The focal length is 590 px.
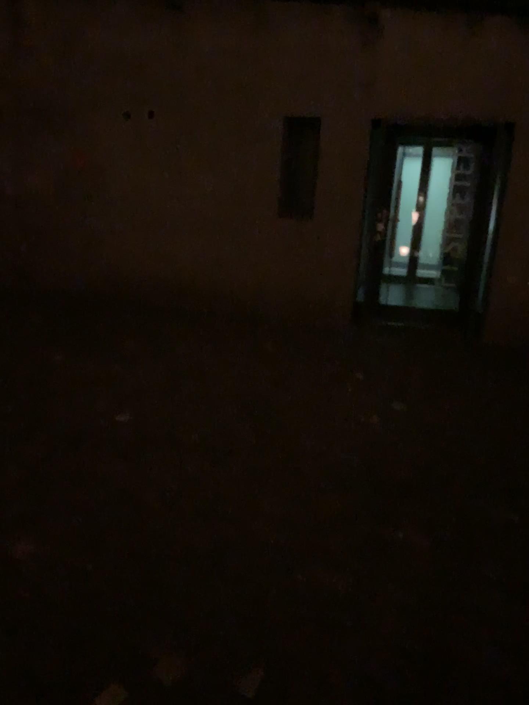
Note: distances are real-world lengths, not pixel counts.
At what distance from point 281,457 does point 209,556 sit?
882 millimetres

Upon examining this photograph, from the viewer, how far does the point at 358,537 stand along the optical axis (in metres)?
2.42

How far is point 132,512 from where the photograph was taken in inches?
99.1

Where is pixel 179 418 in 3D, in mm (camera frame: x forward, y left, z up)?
(3447, 491, -430)

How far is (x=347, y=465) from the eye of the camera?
300 cm

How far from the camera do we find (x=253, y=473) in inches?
113

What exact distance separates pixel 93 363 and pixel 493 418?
2710 millimetres

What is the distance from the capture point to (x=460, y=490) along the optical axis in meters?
2.81

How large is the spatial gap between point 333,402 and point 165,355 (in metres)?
1.40

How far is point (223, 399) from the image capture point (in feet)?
12.3

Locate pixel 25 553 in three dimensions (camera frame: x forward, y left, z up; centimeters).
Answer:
(223, 90, -79)

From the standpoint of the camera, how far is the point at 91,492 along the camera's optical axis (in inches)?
104

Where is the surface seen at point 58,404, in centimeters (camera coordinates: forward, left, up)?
(354, 123, -36)

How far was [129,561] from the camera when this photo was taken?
221 cm

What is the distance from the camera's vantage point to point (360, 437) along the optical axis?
3.32m
